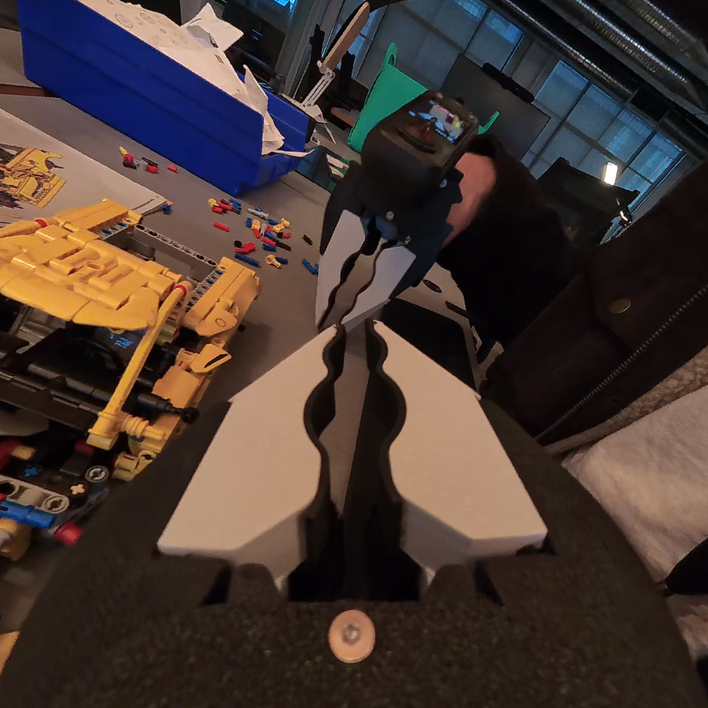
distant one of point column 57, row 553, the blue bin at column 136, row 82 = blue bin at column 136, row 82
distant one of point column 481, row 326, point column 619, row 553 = point column 481, row 326
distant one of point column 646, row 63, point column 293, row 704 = point column 646, row 63
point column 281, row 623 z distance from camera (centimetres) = 5.0
